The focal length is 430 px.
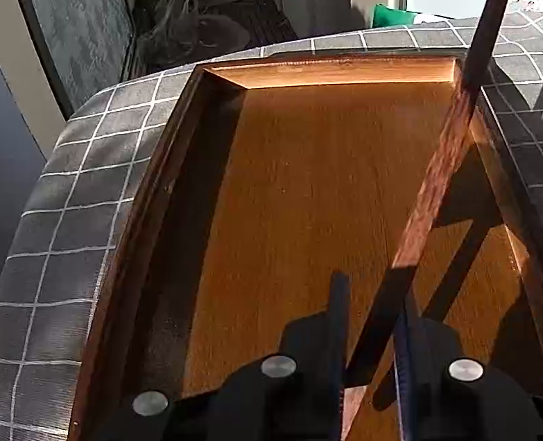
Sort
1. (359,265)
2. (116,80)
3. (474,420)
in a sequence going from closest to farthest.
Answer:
(474,420)
(359,265)
(116,80)

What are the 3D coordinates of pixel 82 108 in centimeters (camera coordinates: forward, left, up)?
(31.0, 15.5, 8.3)

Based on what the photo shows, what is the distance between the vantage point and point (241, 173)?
21.5cm

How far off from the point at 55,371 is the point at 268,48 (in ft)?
0.898

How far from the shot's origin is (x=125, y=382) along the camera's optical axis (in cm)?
15.0

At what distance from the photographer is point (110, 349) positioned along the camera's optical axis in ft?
0.487

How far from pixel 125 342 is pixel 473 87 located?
6.00 inches

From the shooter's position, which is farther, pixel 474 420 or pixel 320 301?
pixel 320 301

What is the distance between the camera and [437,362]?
7.9 centimetres

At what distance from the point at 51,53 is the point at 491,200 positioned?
81.7cm

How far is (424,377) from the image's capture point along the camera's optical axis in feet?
0.247

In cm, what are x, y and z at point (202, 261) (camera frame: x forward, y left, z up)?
(18.4, 3.0, -1.8)

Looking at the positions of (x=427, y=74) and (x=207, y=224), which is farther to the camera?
(x=427, y=74)

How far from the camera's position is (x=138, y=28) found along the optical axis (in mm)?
1518

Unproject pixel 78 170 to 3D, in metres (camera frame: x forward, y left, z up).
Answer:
(0.258, 0.128, 0.028)

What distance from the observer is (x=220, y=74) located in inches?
10.18

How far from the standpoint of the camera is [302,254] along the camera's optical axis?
0.583ft

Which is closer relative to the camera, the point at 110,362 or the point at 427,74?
the point at 110,362

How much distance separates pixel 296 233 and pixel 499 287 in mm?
88

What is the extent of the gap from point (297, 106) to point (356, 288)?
0.125m

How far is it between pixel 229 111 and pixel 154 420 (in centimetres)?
20.7

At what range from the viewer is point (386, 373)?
139 mm

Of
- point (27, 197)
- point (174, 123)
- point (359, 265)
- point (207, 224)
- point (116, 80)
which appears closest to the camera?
point (359, 265)
